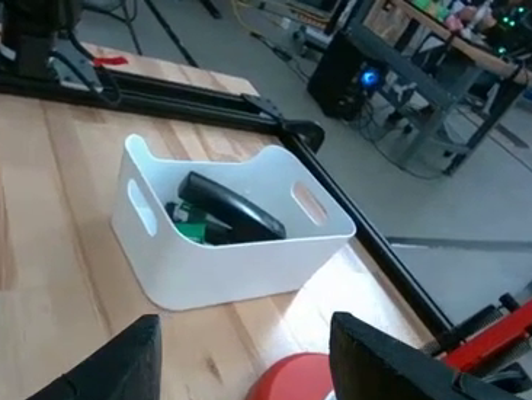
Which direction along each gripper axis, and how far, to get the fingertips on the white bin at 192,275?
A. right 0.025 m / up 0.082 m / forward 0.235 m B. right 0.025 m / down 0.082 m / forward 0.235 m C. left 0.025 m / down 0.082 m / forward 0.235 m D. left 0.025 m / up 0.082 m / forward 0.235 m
C
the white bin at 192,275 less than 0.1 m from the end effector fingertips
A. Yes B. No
B
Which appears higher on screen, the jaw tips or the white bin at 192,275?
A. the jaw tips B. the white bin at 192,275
B
